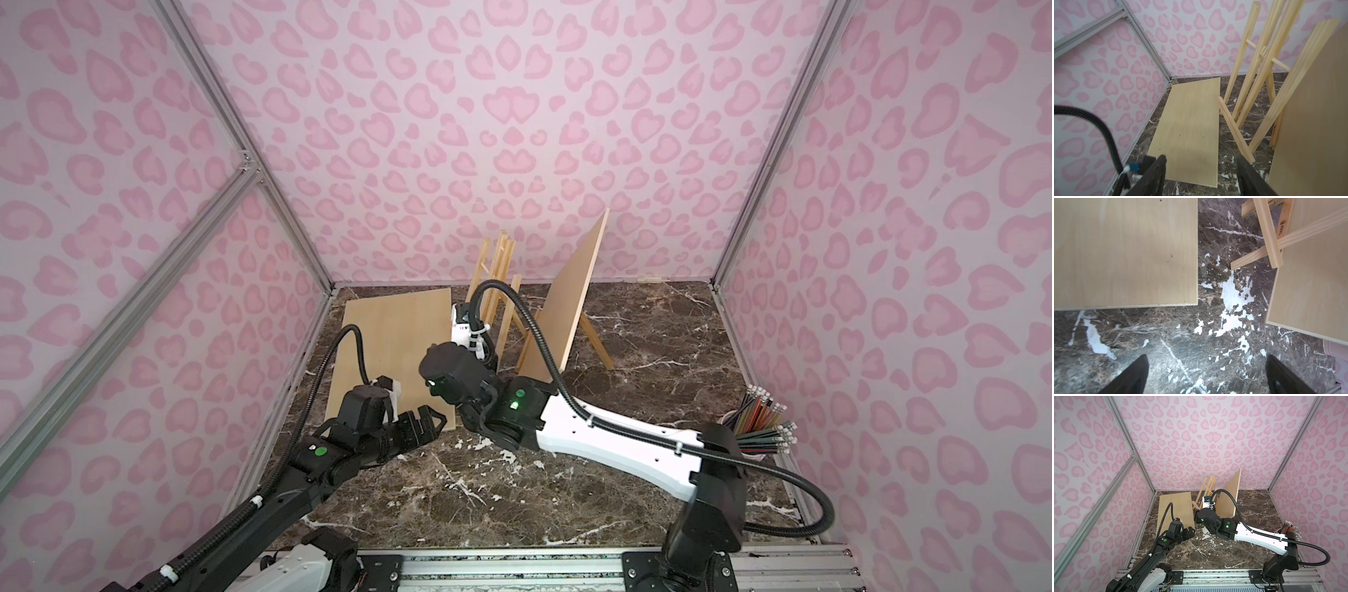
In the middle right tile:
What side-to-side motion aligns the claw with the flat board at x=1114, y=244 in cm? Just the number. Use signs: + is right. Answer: -10.9
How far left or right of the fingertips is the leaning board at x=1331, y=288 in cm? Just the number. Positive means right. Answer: +19.3
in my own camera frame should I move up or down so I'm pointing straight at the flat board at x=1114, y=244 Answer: up
